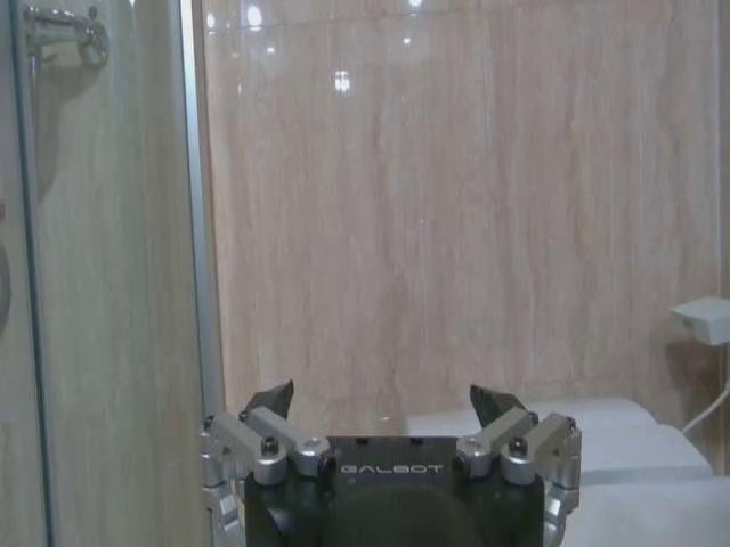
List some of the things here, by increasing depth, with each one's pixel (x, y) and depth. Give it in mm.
1. white toilet: [645, 484]; 476 mm
2. chrome shower fixture: [43, 26]; 698 mm
3. glass shower door: [103, 103]; 764 mm

